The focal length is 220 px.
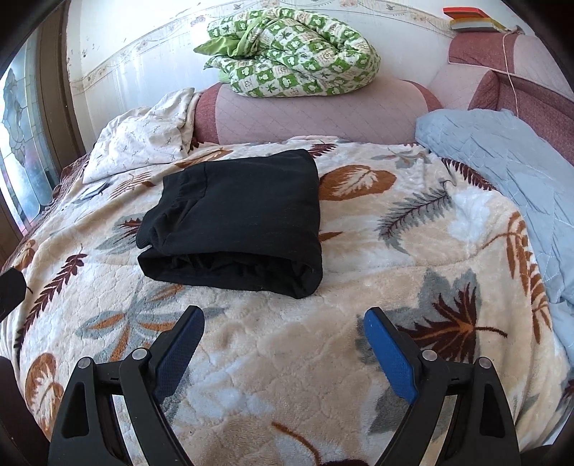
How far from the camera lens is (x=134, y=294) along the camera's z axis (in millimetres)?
177

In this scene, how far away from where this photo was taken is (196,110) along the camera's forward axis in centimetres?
54.2

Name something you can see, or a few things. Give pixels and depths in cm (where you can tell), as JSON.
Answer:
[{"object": "leaf-print blanket", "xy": [359, 358], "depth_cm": 12.6}, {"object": "black pants", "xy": [233, 222], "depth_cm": 16.0}, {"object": "blue quilt", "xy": [502, 172]}]

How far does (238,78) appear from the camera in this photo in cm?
43.2

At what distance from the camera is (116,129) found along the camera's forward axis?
506mm

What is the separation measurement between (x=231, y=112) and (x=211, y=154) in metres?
0.149

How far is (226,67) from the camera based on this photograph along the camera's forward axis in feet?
1.421

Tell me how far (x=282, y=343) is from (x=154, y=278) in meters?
0.140

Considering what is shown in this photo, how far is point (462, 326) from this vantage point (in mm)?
128

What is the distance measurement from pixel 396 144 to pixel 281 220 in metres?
0.522

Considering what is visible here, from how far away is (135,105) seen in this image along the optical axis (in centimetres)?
73.6

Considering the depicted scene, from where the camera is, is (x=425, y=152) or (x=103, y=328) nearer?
(x=103, y=328)

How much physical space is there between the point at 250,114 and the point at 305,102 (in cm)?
15.0

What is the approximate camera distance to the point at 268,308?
0.164 metres

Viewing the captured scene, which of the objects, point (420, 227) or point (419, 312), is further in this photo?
point (420, 227)

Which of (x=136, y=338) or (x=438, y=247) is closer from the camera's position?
(x=136, y=338)

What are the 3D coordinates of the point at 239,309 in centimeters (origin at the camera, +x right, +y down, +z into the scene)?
(-3.5, 4.9, 16.4)

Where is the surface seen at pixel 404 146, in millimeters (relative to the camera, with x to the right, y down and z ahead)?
(322, -267, 482)
